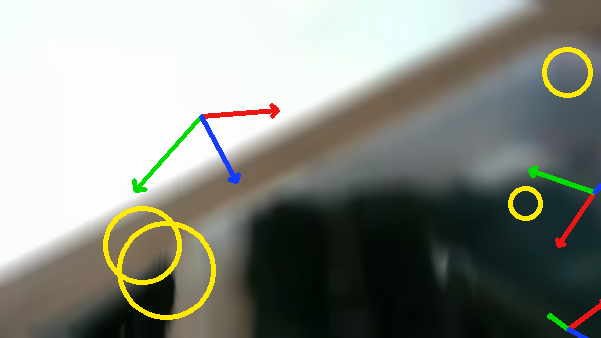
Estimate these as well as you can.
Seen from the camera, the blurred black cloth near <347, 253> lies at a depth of 10.3 in.
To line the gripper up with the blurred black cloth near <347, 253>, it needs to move 1.5 in to the right.
